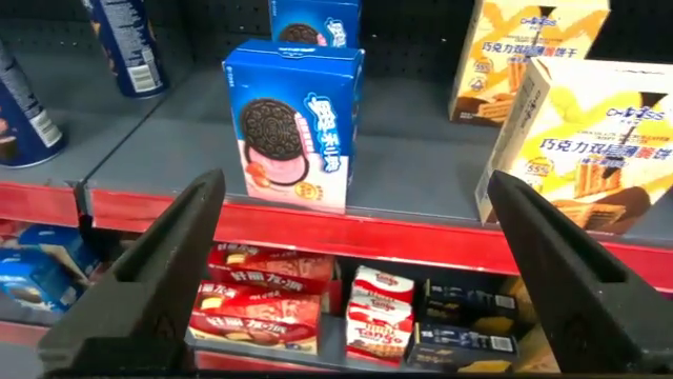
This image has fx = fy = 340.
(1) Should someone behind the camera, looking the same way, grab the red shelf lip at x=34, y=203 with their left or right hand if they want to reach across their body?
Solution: right
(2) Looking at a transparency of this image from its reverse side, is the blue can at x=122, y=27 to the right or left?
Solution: right
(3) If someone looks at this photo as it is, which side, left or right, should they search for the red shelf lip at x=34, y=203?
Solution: left
